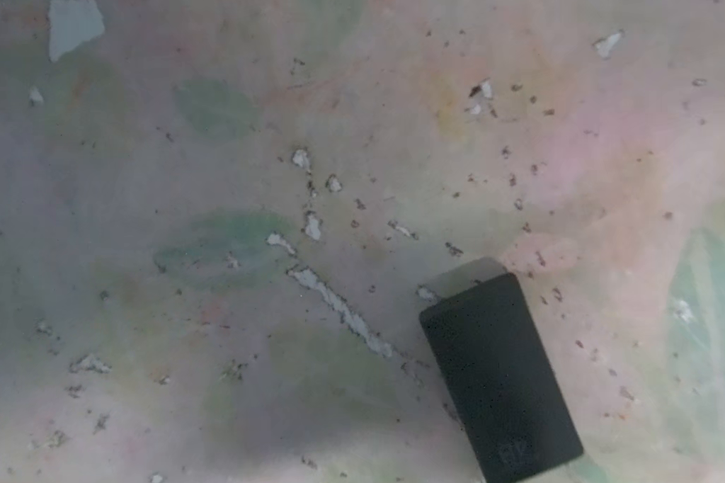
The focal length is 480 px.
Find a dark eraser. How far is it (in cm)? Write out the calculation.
Location: (505, 406)
Opposite edges: (464, 291), (538, 472)
Span in the image = √((538 - 464)² + (472 - 291)²) = 196 px
Physical span ≈ 4.5 cm
Depth = focal length × physical span / span in the image = 480 × 4.5 / 196 = 11.0 cm
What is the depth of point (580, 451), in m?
0.113
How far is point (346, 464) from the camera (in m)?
0.122
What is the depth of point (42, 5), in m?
0.111
